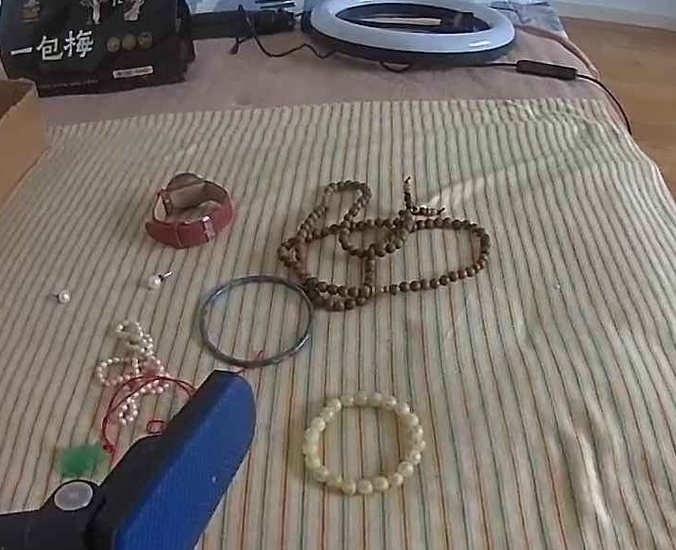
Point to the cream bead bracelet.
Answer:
[365, 444]

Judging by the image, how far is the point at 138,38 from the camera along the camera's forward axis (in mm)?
561

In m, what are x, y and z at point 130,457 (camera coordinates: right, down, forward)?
(-0.036, 0.030, 0.089)

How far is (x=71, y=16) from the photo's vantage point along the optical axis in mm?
556

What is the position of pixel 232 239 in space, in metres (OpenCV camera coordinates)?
(-0.074, -0.023, 0.401)

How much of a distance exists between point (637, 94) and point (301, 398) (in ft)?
4.38

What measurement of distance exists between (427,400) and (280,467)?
86mm

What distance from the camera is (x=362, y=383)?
0.32 metres

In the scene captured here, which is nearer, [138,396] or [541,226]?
[138,396]

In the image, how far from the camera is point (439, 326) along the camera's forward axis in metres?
0.34

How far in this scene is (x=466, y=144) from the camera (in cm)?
47.4

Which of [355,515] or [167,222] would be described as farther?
[167,222]

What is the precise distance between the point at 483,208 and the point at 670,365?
0.18 m

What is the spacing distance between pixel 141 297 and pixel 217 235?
7.3cm

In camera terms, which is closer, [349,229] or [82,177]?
[349,229]

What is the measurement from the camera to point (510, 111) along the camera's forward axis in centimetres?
51.7

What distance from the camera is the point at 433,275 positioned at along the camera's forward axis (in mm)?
370

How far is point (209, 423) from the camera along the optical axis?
100 millimetres
